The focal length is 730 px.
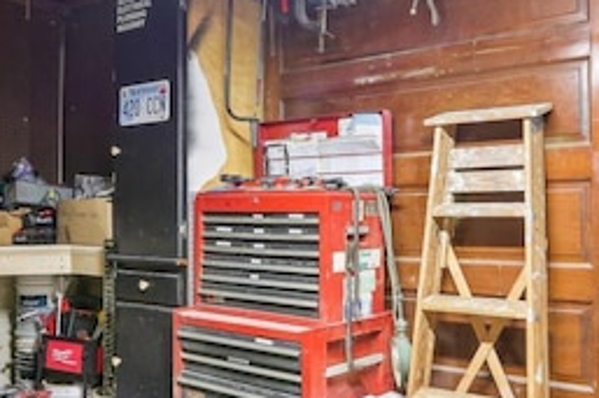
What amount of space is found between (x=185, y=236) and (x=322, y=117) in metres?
0.79

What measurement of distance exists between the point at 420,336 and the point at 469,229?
454 millimetres

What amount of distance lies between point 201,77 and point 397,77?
87 cm

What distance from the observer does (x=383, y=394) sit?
2.84 m

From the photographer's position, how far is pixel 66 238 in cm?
399

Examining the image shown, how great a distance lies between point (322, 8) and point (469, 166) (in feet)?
3.31

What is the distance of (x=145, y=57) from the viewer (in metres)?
3.38

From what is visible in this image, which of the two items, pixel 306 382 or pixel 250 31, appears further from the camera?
pixel 250 31

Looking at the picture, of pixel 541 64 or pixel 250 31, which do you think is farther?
pixel 250 31

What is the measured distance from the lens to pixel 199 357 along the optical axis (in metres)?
2.93

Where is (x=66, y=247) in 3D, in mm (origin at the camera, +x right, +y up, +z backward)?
(-1176, -250, -3863)

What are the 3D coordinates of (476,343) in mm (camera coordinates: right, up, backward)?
(693, -563, -2803)

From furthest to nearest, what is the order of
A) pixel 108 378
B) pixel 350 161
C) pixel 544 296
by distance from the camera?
pixel 108 378
pixel 350 161
pixel 544 296

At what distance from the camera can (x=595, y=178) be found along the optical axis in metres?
2.48

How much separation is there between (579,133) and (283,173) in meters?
1.34

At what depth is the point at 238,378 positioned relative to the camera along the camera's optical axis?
2.79 metres

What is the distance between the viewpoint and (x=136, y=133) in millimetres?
3411

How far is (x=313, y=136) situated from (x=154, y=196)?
29.7 inches

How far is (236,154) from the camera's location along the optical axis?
3.45m

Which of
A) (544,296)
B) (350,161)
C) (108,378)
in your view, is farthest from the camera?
(108,378)

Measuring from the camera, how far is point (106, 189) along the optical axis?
159 inches

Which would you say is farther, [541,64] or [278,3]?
[278,3]

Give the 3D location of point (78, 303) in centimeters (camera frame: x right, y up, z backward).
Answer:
(-123, -59, -425)
